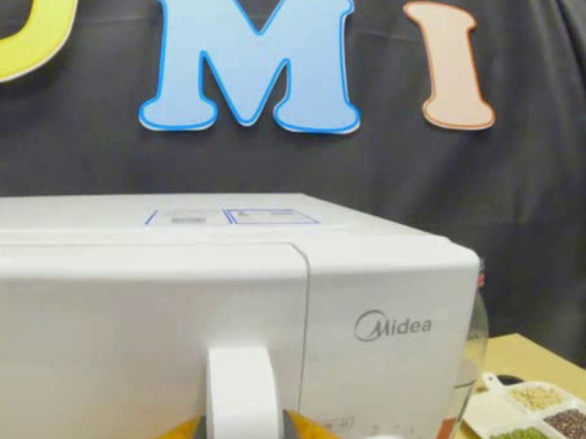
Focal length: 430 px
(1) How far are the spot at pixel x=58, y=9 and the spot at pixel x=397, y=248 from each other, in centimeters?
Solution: 68.0 cm.
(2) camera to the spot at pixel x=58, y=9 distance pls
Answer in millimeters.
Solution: 523 mm.
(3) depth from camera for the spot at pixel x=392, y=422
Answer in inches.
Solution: 6.4 in.
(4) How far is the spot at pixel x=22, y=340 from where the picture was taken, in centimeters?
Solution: 11.8 cm.
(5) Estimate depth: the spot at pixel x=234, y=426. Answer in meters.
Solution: 0.110 m.
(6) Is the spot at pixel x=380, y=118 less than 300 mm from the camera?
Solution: No.
